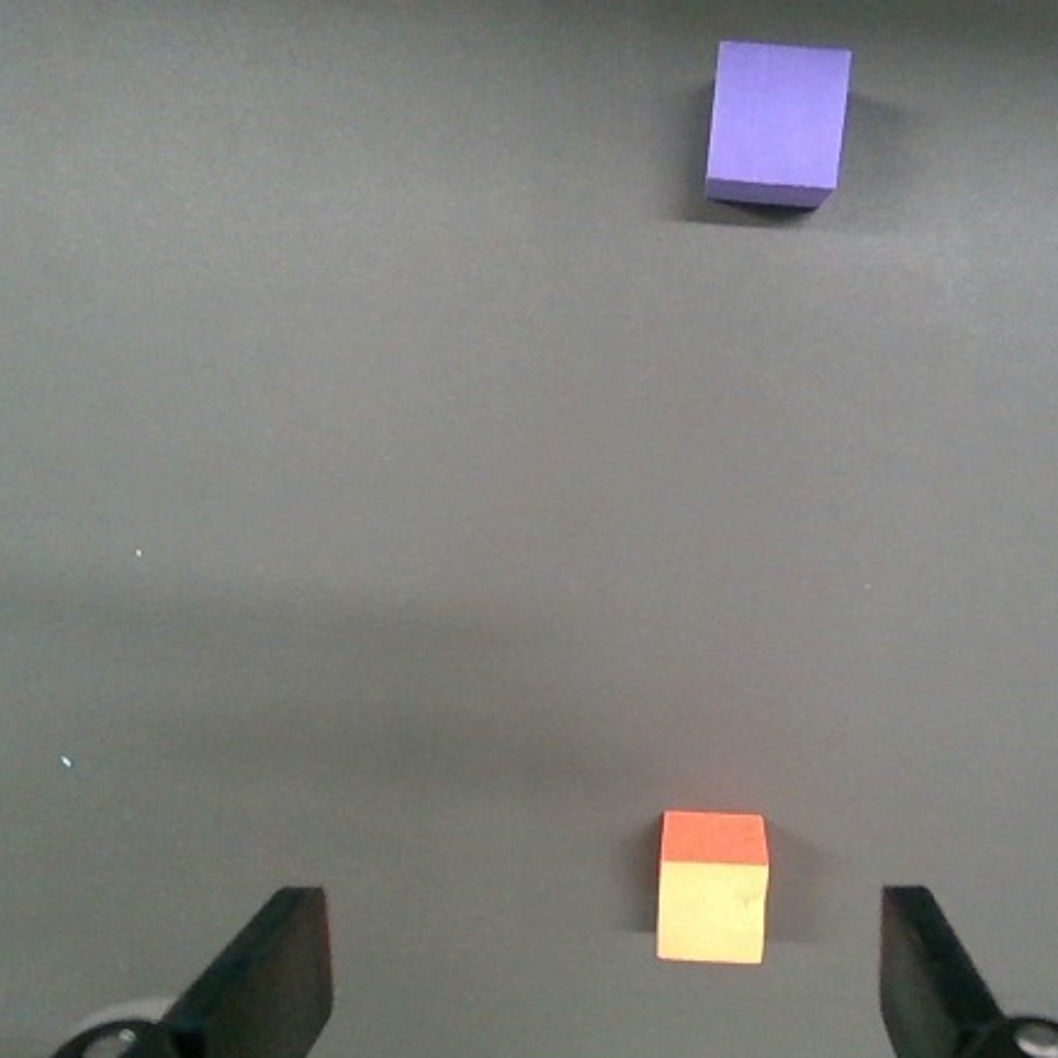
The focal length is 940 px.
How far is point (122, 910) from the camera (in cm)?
61.6
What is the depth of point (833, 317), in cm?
50.3
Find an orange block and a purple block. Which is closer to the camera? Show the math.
Orange block: at (716, 852), depth ~ 53.3 cm
Purple block: at (779, 98), depth ~ 42.4 cm
Compare the depths: 42.4 < 53.3
Closer: purple block
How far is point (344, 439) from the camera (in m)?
0.534
